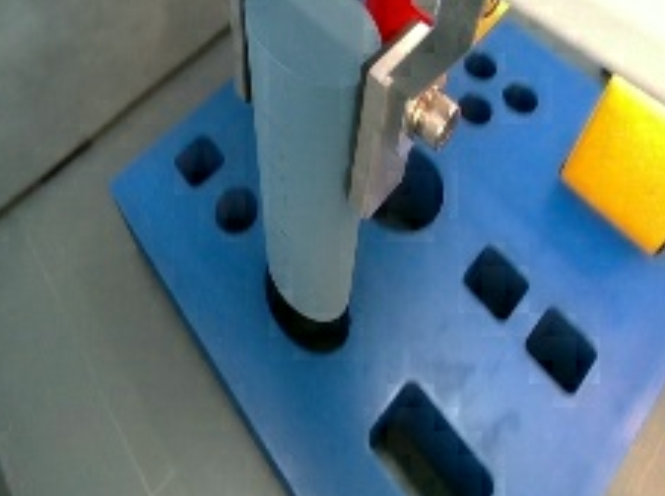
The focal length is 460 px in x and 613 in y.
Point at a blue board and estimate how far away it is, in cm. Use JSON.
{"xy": [524, 394], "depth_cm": 18.6}
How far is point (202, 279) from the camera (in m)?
0.218
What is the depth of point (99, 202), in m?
0.303
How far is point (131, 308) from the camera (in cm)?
26.9
